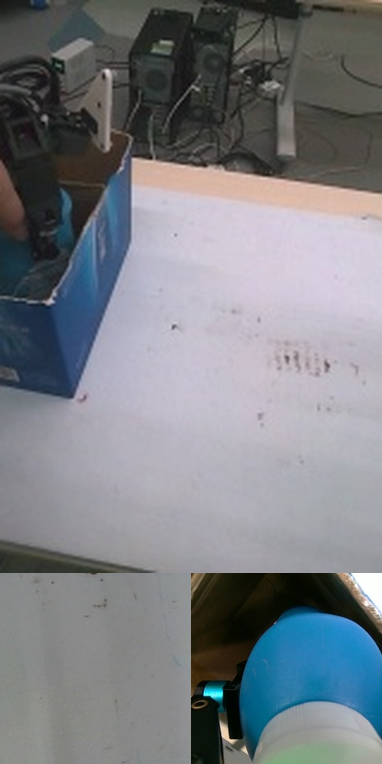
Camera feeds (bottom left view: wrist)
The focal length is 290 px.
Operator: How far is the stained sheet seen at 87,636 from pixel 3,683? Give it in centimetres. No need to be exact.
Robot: 9 centimetres
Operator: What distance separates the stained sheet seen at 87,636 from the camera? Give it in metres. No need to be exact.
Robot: 0.28 metres
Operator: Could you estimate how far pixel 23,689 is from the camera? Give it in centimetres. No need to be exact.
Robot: 26 centimetres
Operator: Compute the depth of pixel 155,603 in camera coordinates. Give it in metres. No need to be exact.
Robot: 0.29 metres
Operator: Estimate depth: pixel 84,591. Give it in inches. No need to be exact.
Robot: 11 inches
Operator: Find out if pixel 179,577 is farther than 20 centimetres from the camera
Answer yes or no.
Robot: yes
